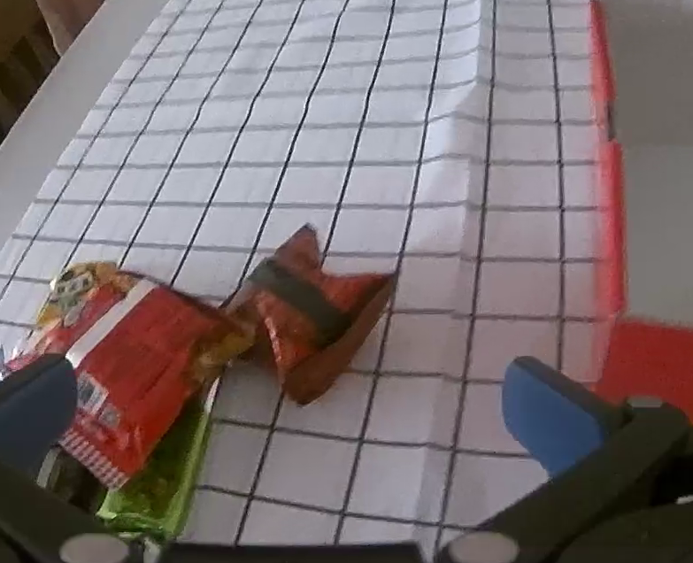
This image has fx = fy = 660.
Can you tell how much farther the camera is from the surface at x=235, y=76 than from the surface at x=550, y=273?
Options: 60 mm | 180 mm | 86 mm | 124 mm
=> 180 mm
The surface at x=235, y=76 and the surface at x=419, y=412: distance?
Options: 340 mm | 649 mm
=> 340 mm
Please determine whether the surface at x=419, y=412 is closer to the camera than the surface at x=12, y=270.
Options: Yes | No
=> Yes
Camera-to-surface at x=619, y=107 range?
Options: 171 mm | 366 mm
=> 366 mm
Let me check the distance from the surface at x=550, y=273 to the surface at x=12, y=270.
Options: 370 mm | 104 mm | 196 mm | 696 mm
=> 370 mm
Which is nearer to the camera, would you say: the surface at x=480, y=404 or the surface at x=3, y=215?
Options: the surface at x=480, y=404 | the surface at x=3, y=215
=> the surface at x=480, y=404
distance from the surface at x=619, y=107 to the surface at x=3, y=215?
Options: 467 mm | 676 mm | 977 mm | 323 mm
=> 467 mm
